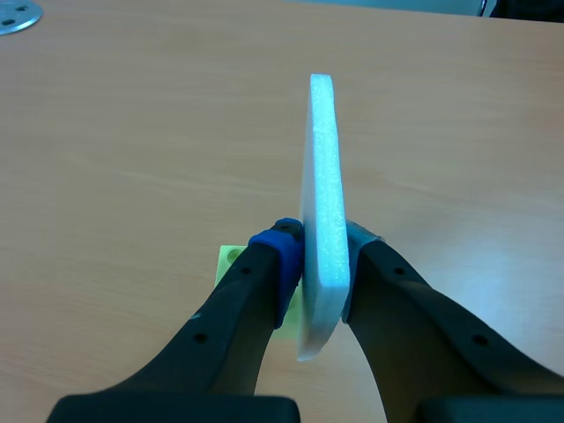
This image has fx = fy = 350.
1. Out of the spot at pixel [473, 226] and the upright leaf card near [324, 167], which is closer in?
the upright leaf card near [324, 167]
2. Measure the straight-line distance from the spot at pixel [52, 88] to the upright leaf card near [324, 167].
30.0 cm
3. Distance, the spot at pixel [31, 81] to the spot at pixel [232, 189]?
21.8 cm
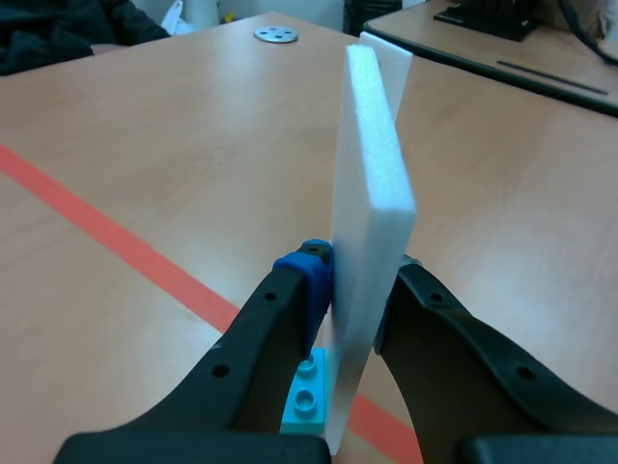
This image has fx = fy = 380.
4. Out of the card near [372, 175] and the spot at pixel [598, 15], which is closer in?
the card near [372, 175]
5. Measure the straight-line distance from the card near [372, 175] to the spot at pixel [503, 367].
3.9 cm
6. Distance, the spot at pixel [28, 372] to the spot at pixel [598, 15]?
100.7 cm
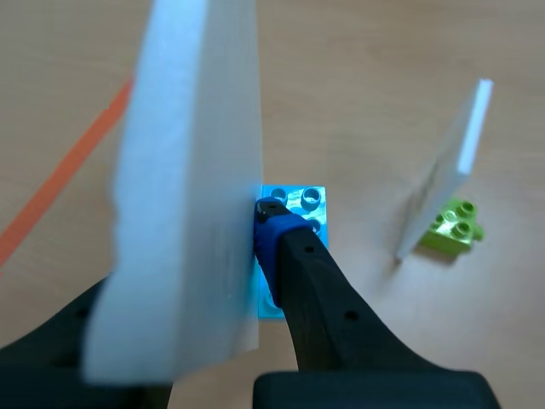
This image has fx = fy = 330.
7. Out of the green brick near [455, 223] and the spot at pixel [315, 262], which is closer in?
the spot at pixel [315, 262]
8. Measure the straight-line distance from the green brick near [455, 223] to the spot at pixel [423, 342].
7.5 cm
9. Distance, the spot at pixel [12, 230] to the spot at pixel [461, 129]?
31.9 cm
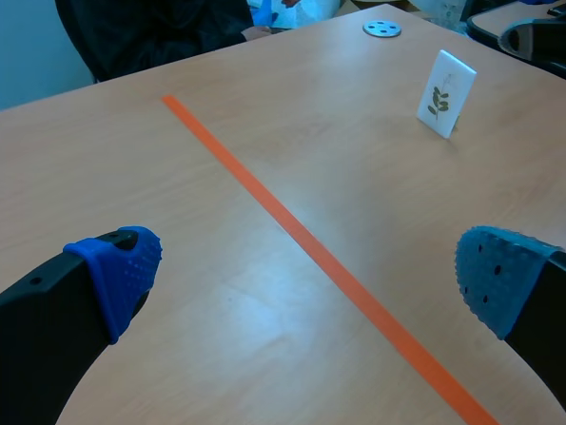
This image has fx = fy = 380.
10. Out of the small white leaf card near [446, 94] and the spot at pixel [435, 349], which is closer in?
the spot at pixel [435, 349]
11. Measure the straight-line distance from the spot at pixel [435, 349] to the small white leaf card near [446, 94].
32.8 cm
12. Distance, the spot at pixel [552, 280] to the spot at pixel [494, 360]?
28.0 cm
